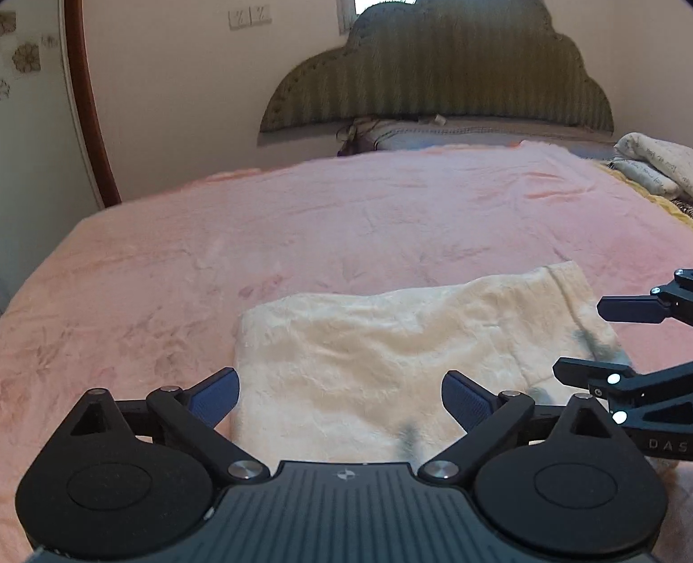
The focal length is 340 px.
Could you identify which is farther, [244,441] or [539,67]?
[539,67]

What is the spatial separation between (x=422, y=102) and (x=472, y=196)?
1.028m

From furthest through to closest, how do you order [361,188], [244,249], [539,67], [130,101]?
1. [539,67]
2. [130,101]
3. [361,188]
4. [244,249]

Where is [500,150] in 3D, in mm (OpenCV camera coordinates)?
(367, -315, 693)

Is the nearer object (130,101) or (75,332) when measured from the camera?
(75,332)

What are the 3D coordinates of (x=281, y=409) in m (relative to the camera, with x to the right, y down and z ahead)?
(-0.038, 0.074, 0.181)

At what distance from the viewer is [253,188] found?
22.37 inches

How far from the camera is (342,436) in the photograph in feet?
0.572

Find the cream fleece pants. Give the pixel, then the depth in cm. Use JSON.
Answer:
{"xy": [393, 352], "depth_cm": 20.5}

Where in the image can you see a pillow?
(664, 163)

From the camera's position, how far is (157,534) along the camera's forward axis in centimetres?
3.6

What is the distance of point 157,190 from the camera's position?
51.02 inches

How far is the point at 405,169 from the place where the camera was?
0.598 meters

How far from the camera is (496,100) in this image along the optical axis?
1.297 m

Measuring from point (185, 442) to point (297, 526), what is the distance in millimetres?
39

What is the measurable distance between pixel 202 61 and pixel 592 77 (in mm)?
1980

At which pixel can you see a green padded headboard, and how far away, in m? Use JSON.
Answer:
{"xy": [438, 74], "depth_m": 1.206}

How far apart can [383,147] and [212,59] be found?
0.815m

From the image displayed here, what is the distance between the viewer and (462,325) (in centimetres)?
21.9

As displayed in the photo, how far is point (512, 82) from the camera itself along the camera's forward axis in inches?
48.94

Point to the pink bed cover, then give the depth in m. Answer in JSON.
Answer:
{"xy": [303, 227], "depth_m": 0.437}
